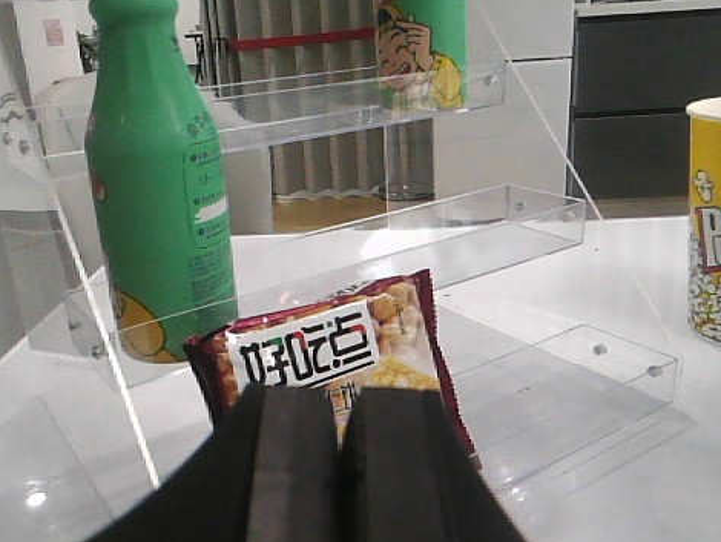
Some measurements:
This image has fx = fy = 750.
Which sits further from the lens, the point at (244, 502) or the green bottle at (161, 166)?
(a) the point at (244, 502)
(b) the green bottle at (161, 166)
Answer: (b) the green bottle at (161, 166)
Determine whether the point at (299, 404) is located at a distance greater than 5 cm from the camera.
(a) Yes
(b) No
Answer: (a) Yes
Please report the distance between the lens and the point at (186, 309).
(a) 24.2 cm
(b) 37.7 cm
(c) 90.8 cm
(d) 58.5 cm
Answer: (b) 37.7 cm
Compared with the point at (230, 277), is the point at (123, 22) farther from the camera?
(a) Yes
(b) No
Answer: (b) No
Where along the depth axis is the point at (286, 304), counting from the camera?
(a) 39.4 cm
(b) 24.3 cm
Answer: (a) 39.4 cm
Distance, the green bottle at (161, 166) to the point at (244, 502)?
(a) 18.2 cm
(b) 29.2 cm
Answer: (b) 29.2 cm
